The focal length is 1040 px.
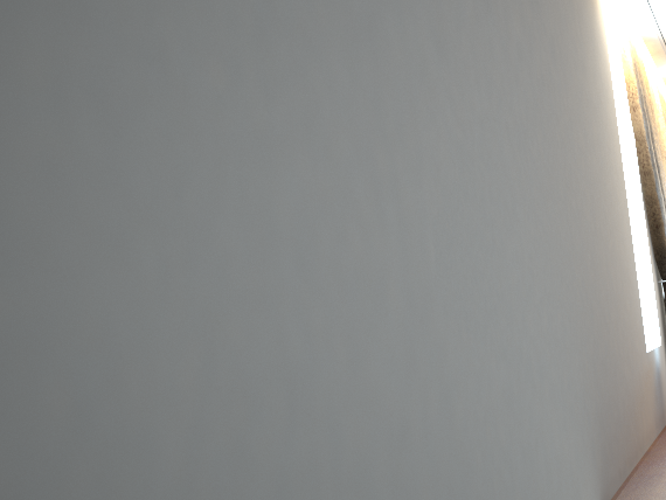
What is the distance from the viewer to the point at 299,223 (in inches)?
107

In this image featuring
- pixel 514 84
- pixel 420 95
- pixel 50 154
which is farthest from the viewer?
pixel 514 84

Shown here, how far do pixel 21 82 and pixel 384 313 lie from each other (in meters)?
1.66

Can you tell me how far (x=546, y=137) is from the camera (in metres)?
6.10

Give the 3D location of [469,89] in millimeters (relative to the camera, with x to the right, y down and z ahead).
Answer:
(601, -711, 4530)

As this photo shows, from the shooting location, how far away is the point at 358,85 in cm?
325

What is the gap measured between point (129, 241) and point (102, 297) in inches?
5.6

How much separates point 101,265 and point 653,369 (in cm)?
863

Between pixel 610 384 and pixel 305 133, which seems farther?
pixel 610 384

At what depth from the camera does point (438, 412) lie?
3.58 meters

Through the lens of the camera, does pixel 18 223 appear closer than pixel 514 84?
Yes

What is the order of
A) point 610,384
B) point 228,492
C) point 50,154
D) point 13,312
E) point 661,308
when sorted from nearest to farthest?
1. point 13,312
2. point 50,154
3. point 228,492
4. point 610,384
5. point 661,308

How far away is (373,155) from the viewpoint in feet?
10.8

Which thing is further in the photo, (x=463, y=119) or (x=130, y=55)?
(x=463, y=119)

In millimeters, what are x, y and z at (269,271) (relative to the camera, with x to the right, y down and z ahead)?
(-151, 51, 2528)

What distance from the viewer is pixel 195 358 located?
85.7 inches

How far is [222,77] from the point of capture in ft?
7.97

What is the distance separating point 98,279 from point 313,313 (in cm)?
91

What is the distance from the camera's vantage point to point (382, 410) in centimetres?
310

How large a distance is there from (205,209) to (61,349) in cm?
58

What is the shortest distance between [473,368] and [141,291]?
7.39ft

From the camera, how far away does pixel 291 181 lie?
271 centimetres

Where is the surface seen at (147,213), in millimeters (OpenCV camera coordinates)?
(-360, -73, 2077)
